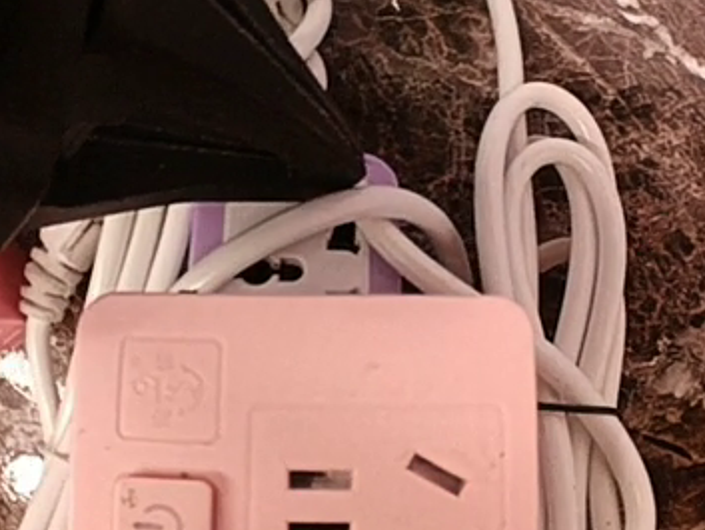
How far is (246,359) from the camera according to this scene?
0.268 ft

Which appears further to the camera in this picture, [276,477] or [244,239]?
[244,239]

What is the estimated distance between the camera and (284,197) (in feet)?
0.467

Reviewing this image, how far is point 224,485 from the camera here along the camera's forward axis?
0.077 m

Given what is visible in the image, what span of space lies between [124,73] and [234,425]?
4.7 centimetres

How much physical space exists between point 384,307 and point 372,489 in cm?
2.2

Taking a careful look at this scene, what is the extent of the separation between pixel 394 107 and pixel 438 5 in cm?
3.7

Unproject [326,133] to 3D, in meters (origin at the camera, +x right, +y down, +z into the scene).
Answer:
(-0.005, -0.025, 0.127)

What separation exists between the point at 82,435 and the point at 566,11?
18.4 centimetres

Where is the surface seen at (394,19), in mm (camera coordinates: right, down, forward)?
(14, -76, 204)

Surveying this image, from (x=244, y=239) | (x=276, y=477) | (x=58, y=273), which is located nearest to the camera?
(x=276, y=477)

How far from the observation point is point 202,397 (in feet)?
0.263

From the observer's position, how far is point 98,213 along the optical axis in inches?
5.01

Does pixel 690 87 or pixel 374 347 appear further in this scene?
pixel 690 87

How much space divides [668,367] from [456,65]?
4.26 inches

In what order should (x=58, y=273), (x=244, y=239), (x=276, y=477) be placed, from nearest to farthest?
(x=276, y=477)
(x=244, y=239)
(x=58, y=273)

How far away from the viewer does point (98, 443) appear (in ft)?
0.256

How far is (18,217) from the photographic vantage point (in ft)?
0.226

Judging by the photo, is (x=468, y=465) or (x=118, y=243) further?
(x=118, y=243)

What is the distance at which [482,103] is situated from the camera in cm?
19.7

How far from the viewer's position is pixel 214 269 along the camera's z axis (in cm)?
15.0

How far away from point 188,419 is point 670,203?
0.160 meters

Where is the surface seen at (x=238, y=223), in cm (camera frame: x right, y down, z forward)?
(-2.6, -1.0, 15.6)
